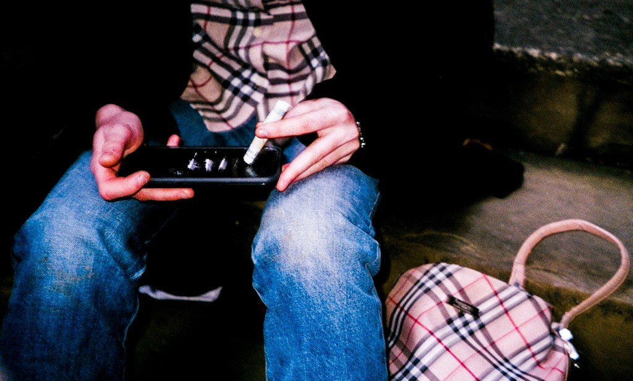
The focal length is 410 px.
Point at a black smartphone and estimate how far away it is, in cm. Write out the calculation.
Position in the image: (203, 166)
Edges: (121, 165), (280, 168)
Apparent span = sqrt((280 - 121)**2 + (168 - 165)**2) = 159 px
Physical span ~ 15.0 cm
Depth = focal length * physical span / apparent span = 410 * 15.0 / 159 = 38.7 cm
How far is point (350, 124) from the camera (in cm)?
38.8
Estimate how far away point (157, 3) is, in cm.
43.1
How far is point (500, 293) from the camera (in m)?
0.43
